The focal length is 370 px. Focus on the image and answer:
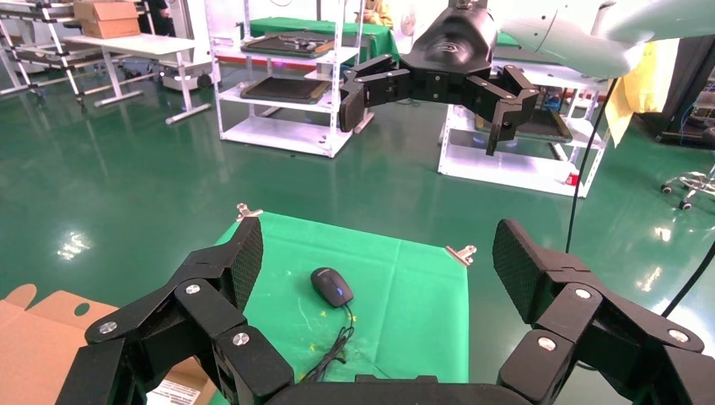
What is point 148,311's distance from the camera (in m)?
0.10
